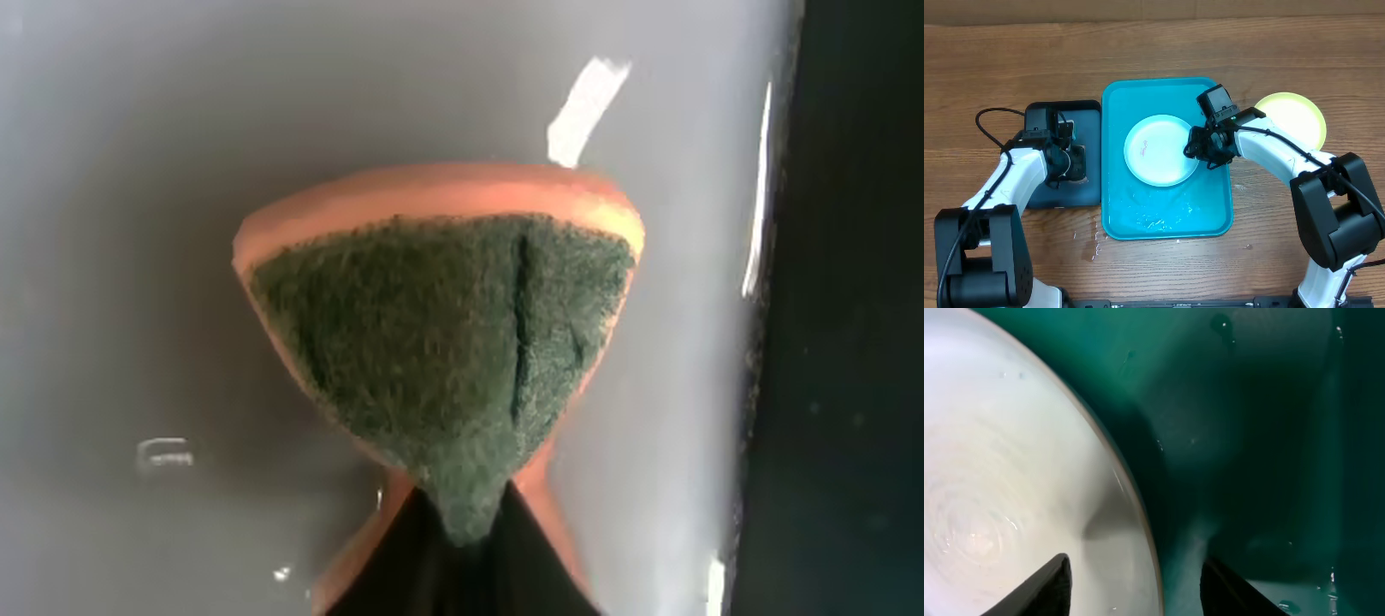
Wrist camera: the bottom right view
* **fingertips to the plate @ (988, 467):** 7.1 cm.
